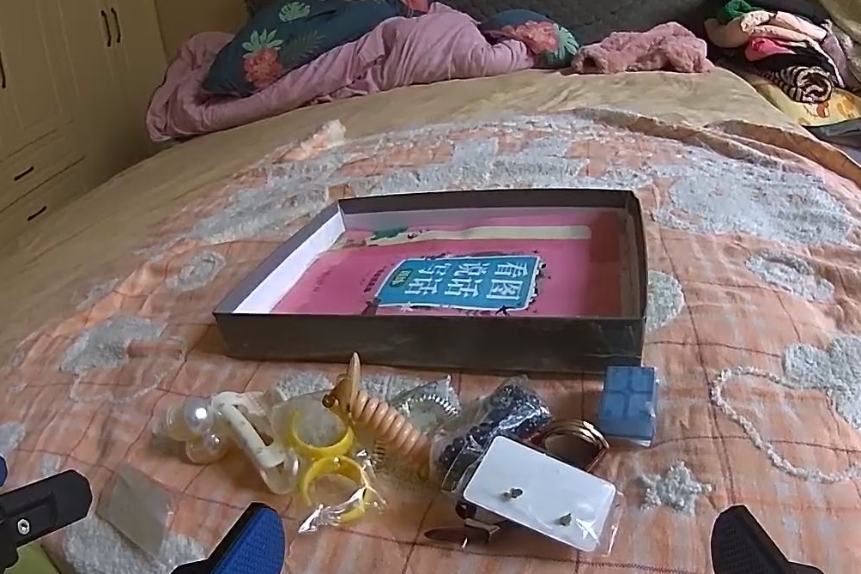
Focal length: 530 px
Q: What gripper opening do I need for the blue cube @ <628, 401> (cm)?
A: Roughly 3.1 centimeters.
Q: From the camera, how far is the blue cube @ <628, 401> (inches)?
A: Roughly 11.0 inches.
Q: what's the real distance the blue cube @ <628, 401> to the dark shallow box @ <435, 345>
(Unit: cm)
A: Roughly 12.3 centimeters.
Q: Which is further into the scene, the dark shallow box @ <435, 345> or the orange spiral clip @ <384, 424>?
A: The dark shallow box.
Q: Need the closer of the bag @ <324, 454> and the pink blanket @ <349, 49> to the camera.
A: The bag.
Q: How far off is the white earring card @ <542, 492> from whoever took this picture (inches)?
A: Roughly 9.2 inches.
